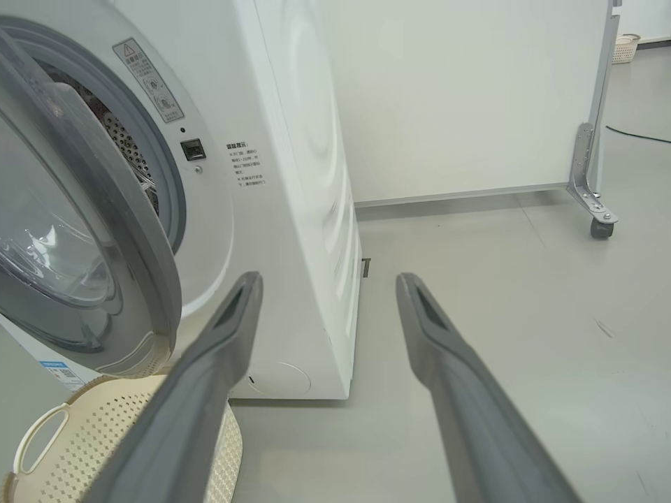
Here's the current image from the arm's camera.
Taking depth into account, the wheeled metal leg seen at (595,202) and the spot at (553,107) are 24.2 centimeters apart.
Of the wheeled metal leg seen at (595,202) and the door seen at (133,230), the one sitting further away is the wheeled metal leg.
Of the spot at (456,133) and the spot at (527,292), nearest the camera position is the spot at (527,292).
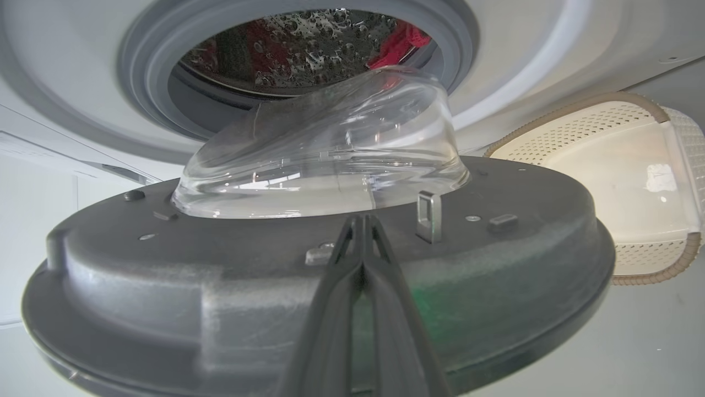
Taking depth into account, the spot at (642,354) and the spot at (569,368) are 12.2 centimeters apart.
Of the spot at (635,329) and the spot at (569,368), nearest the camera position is the spot at (635,329).
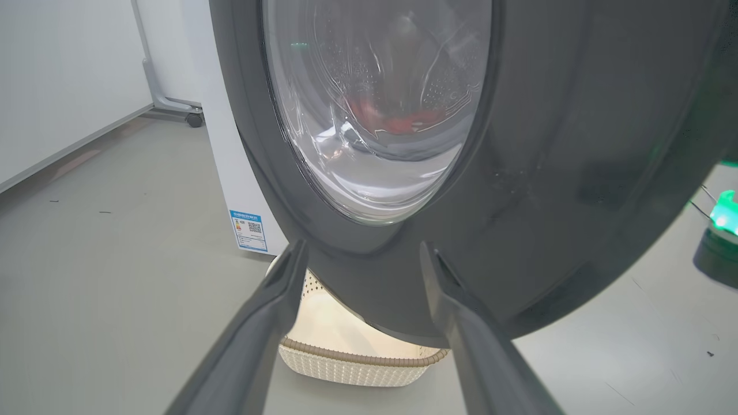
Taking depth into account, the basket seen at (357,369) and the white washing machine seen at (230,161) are 36.8 centimeters apart.
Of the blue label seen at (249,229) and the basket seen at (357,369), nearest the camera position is the basket.
